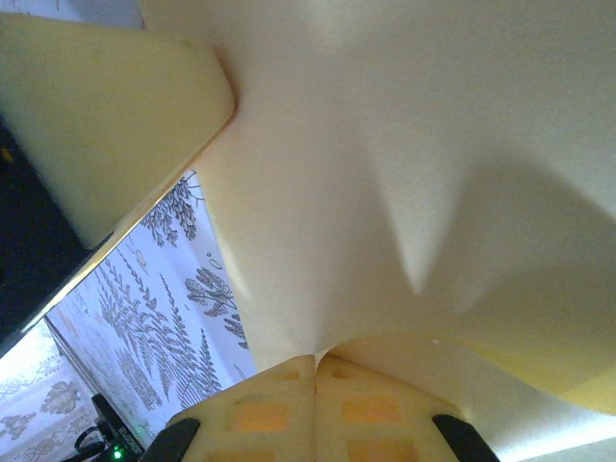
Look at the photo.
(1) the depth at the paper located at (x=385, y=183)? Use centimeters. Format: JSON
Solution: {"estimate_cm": 6.1}
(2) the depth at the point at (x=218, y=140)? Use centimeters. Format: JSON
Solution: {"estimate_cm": 8.7}
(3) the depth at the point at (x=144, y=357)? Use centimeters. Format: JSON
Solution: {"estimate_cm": 21.8}
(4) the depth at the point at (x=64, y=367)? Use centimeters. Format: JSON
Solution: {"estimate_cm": 62.5}
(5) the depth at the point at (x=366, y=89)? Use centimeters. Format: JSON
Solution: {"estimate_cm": 5.7}
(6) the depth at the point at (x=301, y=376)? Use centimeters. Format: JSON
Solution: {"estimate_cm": 7.8}
